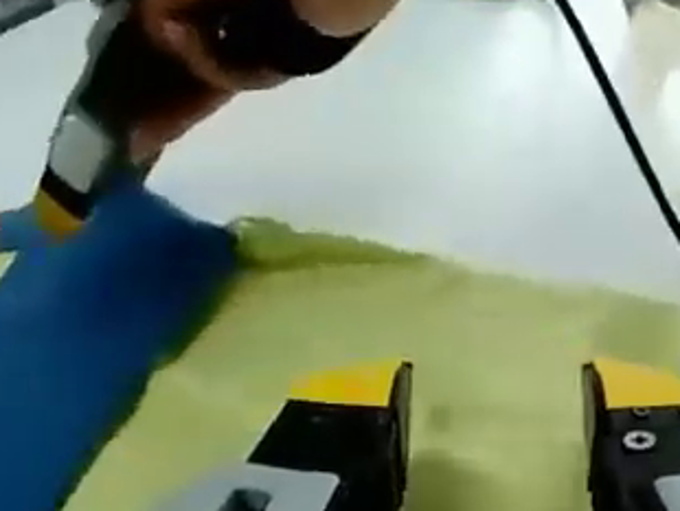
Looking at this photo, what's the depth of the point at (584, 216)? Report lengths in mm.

About 219 millimeters.

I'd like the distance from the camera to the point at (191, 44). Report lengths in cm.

The camera is 12.7 centimeters from the point at (191, 44).

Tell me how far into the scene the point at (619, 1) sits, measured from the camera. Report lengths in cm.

Roughly 62.6 centimeters from the viewpoint.

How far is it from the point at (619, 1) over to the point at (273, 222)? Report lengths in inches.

Somewhere around 31.0 inches.

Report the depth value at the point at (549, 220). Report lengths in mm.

Maybe 220 millimeters.

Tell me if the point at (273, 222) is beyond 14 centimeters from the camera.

Yes.

